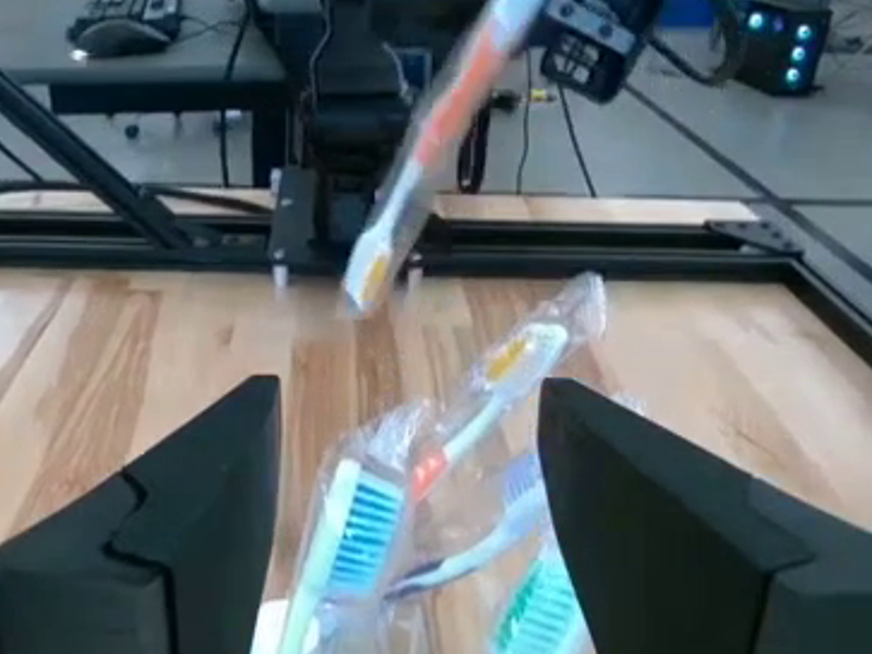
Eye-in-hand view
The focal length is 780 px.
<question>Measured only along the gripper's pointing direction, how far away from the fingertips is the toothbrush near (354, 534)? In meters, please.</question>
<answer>0.040 meters</answer>
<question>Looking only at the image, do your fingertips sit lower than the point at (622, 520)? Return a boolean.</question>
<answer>false</answer>
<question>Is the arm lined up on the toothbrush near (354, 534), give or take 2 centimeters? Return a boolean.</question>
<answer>false</answer>
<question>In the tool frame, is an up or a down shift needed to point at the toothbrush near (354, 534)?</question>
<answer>down</answer>
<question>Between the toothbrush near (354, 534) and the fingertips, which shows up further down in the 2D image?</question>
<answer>the toothbrush near (354, 534)</answer>
